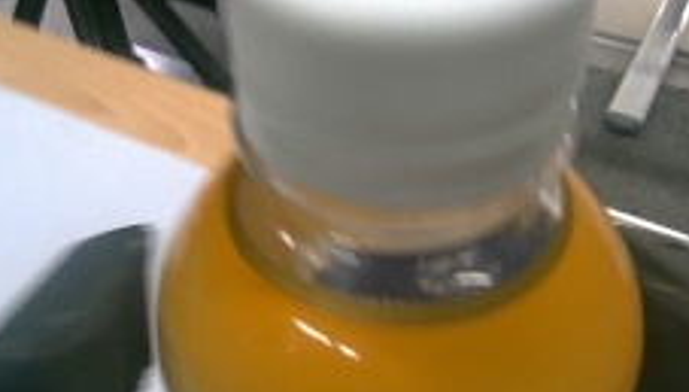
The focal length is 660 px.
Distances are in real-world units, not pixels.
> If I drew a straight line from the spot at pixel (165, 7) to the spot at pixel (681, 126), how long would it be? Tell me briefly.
Approximately 3 feet.
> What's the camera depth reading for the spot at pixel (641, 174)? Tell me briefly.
I'd say 4 feet.
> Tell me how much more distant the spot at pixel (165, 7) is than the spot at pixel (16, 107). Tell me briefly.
The gap is 3 feet.
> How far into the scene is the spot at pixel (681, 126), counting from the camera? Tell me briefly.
Maybe 4 feet.
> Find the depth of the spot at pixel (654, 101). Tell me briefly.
I'd say 4 feet.
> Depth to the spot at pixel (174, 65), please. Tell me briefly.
About 5 feet.
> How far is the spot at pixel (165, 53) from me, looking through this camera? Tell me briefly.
Looks like 5 feet.
